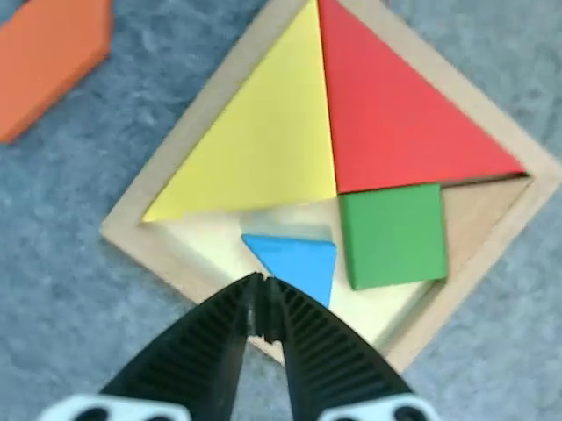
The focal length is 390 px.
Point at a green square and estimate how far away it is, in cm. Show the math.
Position in the image: (392, 235)
Endpoints: (344, 242), (443, 230)
Apparent size = √((443 - 344)² + (242 - 230)²) = 100 px
Real size ≈ 3.5 cm
Distance = focal length × real size / apparent size = 390 × 3.5 / 100 = 13.7 cm
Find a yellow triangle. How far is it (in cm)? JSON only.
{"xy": [262, 149], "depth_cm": 13.5}
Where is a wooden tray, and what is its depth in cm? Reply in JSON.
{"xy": [478, 216], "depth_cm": 14.3}
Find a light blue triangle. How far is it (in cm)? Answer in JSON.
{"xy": [299, 259], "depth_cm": 14.4}
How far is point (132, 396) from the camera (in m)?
0.076
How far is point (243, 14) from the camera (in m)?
0.137
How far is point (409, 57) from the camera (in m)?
0.134
